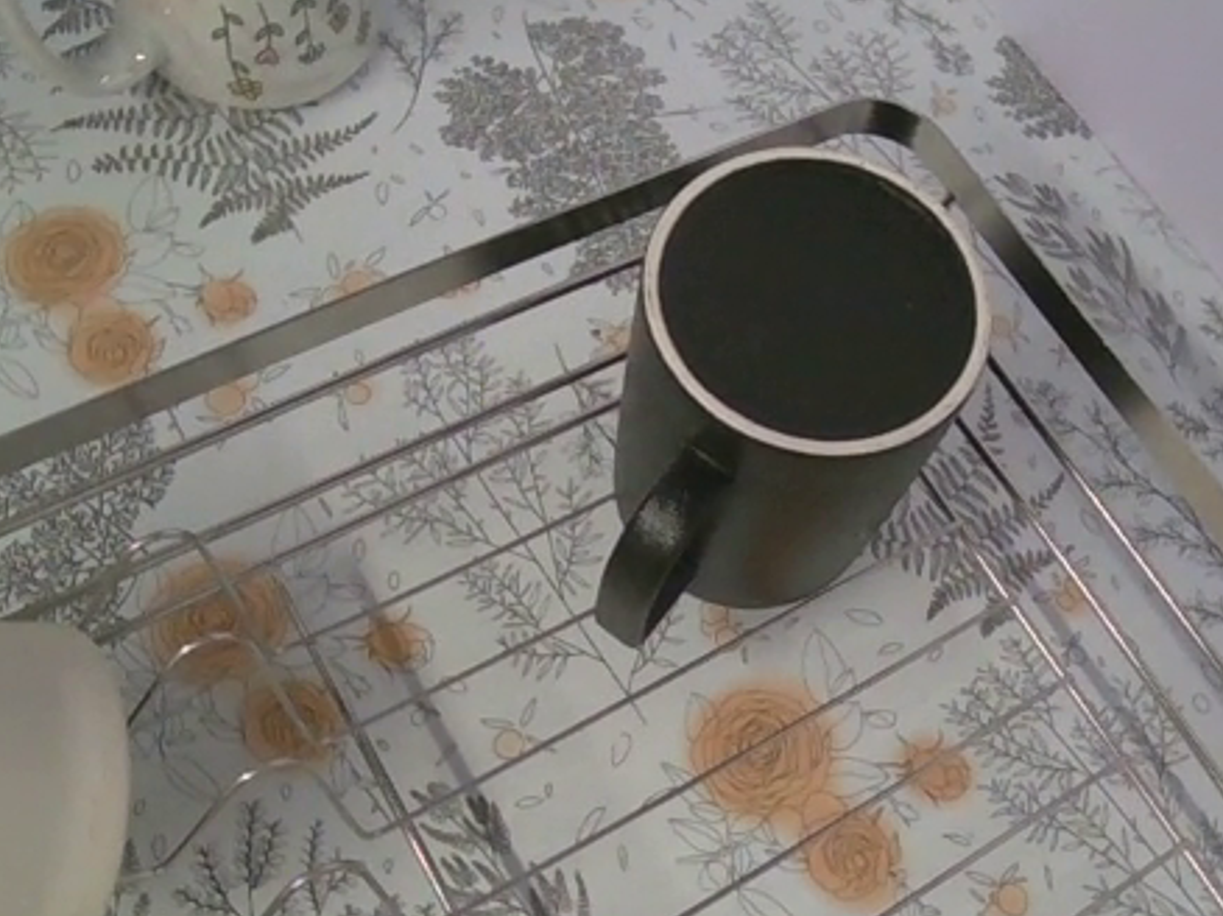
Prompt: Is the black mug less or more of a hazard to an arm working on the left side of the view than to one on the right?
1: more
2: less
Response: 2

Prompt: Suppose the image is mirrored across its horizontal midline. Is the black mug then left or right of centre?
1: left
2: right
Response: 2

